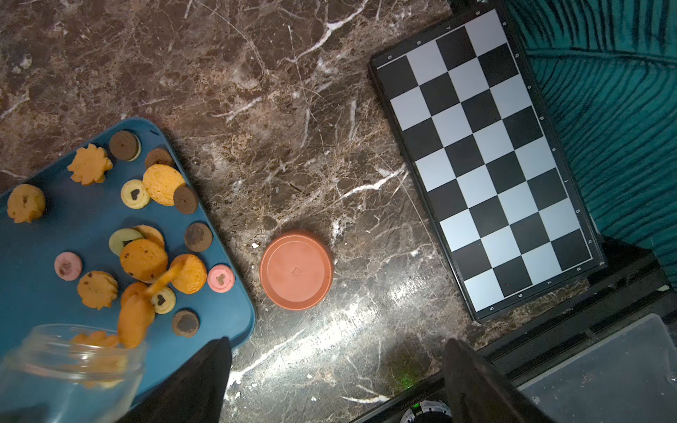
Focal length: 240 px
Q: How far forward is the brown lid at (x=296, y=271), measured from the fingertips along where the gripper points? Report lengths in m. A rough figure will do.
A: The brown lid at (x=296, y=271) is 0.14 metres ahead.
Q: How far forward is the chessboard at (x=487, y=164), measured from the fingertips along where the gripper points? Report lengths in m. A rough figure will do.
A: The chessboard at (x=487, y=164) is 0.17 metres ahead.
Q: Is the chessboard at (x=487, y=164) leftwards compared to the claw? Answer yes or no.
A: No
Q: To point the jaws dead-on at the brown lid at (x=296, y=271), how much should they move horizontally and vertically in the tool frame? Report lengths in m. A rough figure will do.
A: Move the gripper 0.04 metres to the left and 0.08 metres down.
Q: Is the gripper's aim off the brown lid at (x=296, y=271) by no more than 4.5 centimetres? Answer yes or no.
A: No
